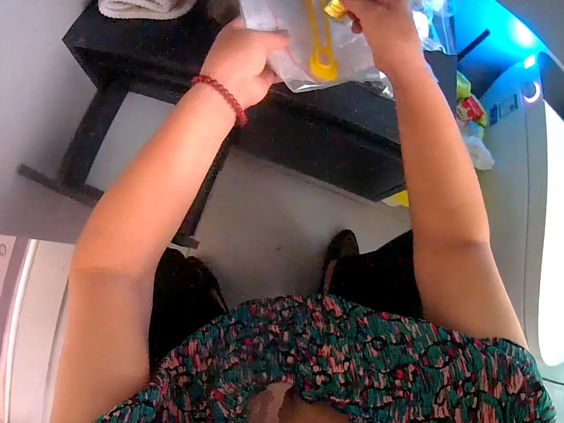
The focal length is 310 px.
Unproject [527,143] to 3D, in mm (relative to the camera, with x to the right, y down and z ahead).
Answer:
(523, -143, 475)

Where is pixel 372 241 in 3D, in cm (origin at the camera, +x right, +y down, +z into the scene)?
(23.0, 7.6, 75.1)

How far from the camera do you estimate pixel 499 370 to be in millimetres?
145

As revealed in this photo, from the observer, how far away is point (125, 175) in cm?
22.9

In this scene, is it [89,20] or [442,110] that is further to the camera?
[89,20]

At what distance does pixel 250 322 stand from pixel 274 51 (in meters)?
0.27

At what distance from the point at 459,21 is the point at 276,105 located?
505 mm

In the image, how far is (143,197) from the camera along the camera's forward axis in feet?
0.76

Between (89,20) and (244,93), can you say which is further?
(89,20)

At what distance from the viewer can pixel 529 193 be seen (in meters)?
0.45

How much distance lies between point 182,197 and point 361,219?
57.4cm

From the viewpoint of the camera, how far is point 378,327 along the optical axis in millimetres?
249

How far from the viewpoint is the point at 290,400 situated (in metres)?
0.20

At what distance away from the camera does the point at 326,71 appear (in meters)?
0.28

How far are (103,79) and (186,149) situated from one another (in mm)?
327

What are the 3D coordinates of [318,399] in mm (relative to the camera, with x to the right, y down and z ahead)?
(30, 141, 197)

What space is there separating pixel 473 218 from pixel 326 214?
49.5 cm

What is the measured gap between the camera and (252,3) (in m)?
0.26

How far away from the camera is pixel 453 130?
251 millimetres

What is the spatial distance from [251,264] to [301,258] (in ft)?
0.41
